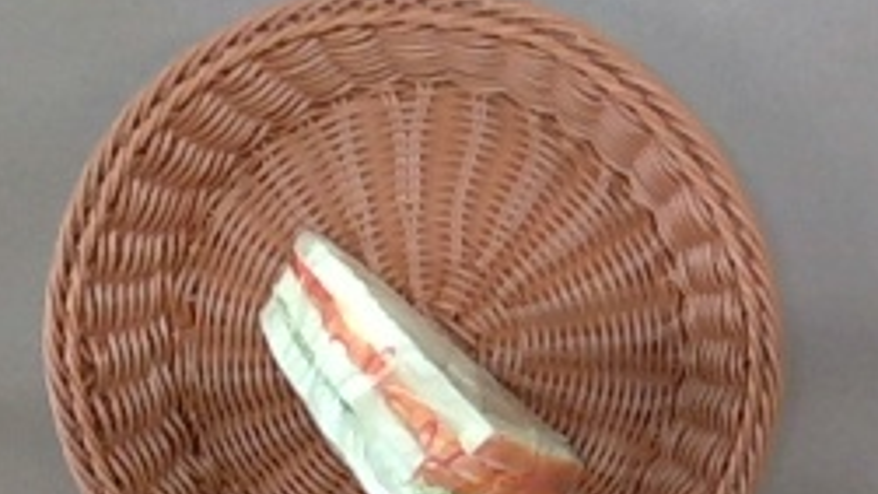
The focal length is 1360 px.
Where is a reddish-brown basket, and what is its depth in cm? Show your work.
Position in the image: (459, 134)
Endpoints: (47, 343), (778, 343)
Size in the image = 778 - 47 = 731 px
True size ≈ 29.0 cm
Depth = focal length · true size / size in the image = 1360 · 29.0 / 731 = 54.0 cm
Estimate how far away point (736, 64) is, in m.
0.57
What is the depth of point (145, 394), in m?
0.57
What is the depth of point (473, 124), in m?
0.56
